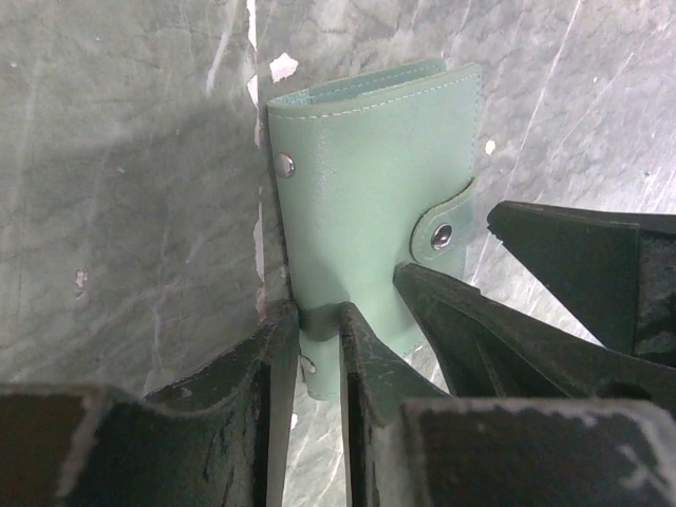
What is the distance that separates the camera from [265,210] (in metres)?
0.13

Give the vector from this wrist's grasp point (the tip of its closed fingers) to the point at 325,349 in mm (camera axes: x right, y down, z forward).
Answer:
(2, 14, 5)

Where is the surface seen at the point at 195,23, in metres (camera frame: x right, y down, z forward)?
(-0.032, -0.052, 0.103)

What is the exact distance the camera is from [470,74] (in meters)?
0.15

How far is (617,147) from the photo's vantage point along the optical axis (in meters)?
0.30

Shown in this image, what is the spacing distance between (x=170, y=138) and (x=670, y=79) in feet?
1.20

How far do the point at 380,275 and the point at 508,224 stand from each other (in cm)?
5.7

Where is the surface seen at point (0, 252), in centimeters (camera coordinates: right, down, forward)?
(-7.0, 0.0, 9.3)

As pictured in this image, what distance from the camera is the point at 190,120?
110mm

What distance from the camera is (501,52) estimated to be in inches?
7.18

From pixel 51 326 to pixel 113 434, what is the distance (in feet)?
0.28

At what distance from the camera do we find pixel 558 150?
24.4 centimetres

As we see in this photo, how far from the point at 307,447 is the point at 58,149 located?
0.470 feet

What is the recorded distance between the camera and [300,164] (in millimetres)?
121

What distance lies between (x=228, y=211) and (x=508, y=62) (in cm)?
13.6

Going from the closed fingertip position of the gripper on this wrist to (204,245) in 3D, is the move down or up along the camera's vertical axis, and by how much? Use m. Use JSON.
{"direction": "up", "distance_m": 0.021}

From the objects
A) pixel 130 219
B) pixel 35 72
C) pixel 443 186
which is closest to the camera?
pixel 35 72

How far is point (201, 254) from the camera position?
12.4 centimetres

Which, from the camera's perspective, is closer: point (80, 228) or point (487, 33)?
point (80, 228)

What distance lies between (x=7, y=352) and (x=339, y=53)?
0.11 meters

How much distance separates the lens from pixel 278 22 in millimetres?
116

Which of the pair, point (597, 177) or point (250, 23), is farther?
point (597, 177)

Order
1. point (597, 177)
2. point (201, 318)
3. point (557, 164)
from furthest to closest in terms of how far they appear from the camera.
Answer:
point (597, 177) > point (557, 164) > point (201, 318)

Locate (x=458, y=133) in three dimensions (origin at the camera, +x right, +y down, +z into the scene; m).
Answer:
(0.040, -0.040, 0.152)

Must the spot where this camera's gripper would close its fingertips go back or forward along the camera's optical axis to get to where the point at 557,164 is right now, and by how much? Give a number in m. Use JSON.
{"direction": "forward", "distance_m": 0.098}

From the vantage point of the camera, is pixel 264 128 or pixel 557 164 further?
pixel 557 164

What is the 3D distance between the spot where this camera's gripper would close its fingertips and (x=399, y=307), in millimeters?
34
